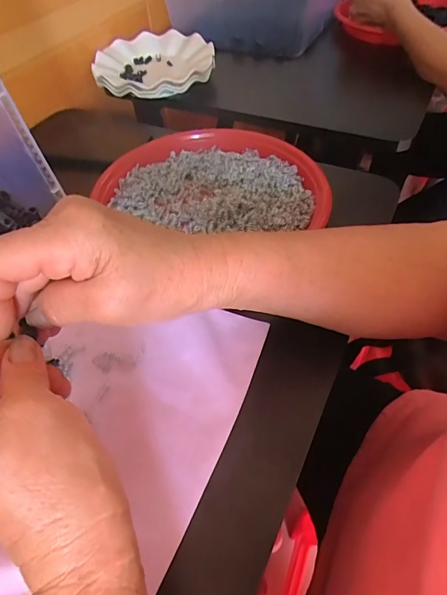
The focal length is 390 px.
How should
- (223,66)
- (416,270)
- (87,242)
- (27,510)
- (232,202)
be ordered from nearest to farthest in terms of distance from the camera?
(27,510) → (87,242) → (416,270) → (232,202) → (223,66)

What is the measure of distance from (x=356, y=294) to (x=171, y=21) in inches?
28.00

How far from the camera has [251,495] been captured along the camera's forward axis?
34.9cm

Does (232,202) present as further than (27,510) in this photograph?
Yes

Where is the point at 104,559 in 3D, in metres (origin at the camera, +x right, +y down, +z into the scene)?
(-0.048, 0.106, 0.157)

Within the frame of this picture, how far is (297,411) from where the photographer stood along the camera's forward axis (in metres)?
0.38

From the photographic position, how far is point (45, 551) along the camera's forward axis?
154mm

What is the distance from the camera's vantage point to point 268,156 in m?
0.45

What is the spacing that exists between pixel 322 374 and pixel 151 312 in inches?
9.29

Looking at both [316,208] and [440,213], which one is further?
[440,213]

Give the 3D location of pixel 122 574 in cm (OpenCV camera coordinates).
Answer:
(-4.1, 11.3, 15.9)

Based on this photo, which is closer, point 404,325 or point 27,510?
point 27,510

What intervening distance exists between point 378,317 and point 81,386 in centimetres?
22.4

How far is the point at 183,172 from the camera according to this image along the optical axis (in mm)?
445

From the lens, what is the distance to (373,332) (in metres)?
0.28

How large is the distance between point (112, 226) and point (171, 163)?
295 mm

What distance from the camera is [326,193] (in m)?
0.38

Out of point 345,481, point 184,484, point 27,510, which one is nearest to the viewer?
point 27,510

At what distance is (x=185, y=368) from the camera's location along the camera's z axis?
11.62 inches

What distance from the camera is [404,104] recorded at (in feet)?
2.13

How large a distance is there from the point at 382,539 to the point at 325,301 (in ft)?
0.52

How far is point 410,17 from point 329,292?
1.796ft

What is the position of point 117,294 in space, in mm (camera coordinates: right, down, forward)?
(-51, -1, 189)
